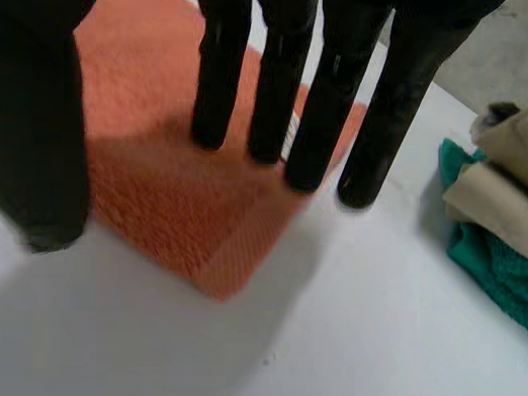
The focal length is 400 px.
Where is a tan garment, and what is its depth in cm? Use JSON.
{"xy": [482, 198], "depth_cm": 20.1}
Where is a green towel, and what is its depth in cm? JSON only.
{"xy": [516, 284], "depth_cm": 22.0}
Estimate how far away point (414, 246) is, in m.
0.23
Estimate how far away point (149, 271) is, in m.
0.14
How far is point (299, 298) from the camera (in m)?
0.17
